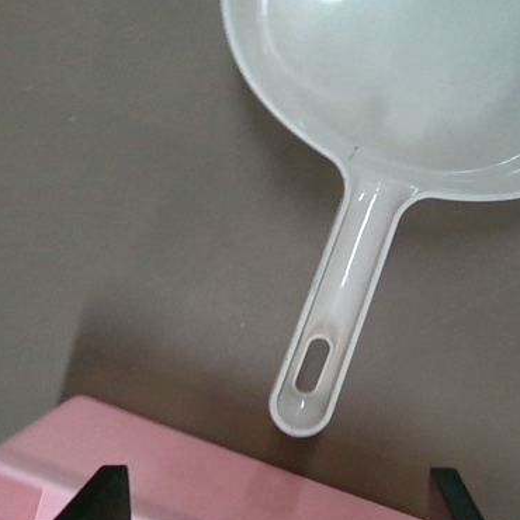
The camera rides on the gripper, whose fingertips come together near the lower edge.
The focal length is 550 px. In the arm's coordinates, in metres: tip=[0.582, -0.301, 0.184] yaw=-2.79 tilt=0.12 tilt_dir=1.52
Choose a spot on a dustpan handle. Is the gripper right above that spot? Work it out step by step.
Dustpan handle: at (318, 382)
Going straight down, the gripper lands at: (301, 382)
Error right in the picture ≈ 0.009 m
Error up in the picture ≈ -0.002 m
Picture right, in the arm's axes = (cos(yaw), sin(yaw)) = (cos(-2.79), sin(-2.79)) = (-0.939, -0.344)
Picture up, in the arm's axes = (-sin(yaw), cos(yaw)) = (0.344, -0.939)
Move = error right * picture right + error up * picture up = 0.009 * (-0.939, -0.344) + (-0.002) * (0.344, -0.939) = (-0.009, -0.001) m
Target = tip + move = (0.582, -0.301) + (-0.009, -0.001) = (0.573, -0.302) m
Distance to move = sqrt((-0.009)^2 + (-0.001)^2) = 0.009 m
Lined up (within 0.02 m)? 0.009 < 0.02, so yes
